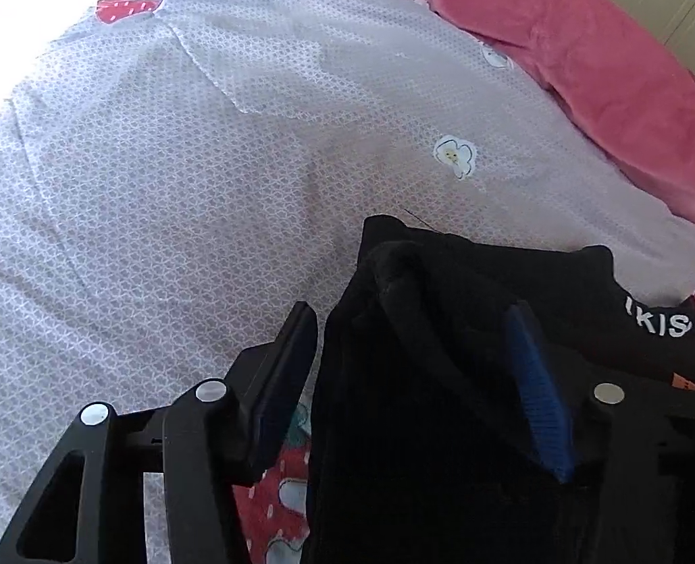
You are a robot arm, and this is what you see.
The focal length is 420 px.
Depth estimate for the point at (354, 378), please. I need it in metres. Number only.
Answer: 0.155
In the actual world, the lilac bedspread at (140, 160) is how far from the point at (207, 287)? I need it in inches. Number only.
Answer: 2.9
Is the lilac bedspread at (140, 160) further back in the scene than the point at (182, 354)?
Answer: yep
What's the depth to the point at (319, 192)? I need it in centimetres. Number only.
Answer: 21.1
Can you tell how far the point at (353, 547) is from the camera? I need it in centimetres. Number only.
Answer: 12.8
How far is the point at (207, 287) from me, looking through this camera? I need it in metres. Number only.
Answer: 0.167
